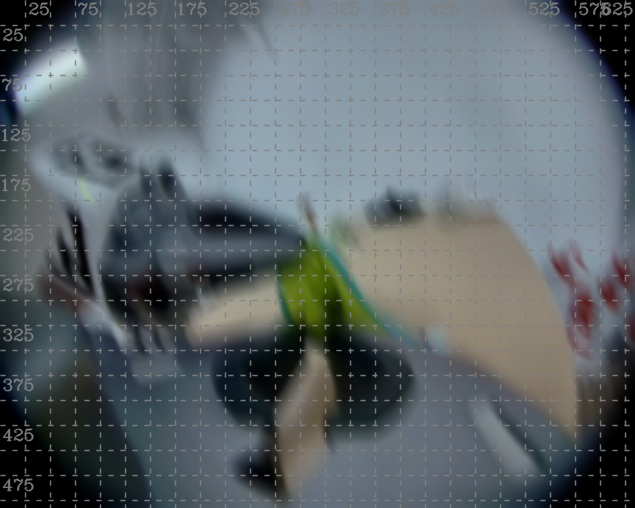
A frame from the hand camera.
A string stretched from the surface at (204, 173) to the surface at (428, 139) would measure 256.5 cm.
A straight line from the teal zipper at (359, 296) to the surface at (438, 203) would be 72.7 cm long.
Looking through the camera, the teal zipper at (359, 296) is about 9.7 cm away.
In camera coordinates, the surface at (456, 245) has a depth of 29.8 cm.
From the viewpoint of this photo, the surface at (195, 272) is 7.5 cm away.
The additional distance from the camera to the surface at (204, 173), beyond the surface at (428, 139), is 128.8 cm.
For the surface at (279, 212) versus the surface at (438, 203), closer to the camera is the surface at (438, 203).
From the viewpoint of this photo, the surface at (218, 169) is 163.3 cm away.
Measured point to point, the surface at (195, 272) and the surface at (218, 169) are 226.3 cm apart.
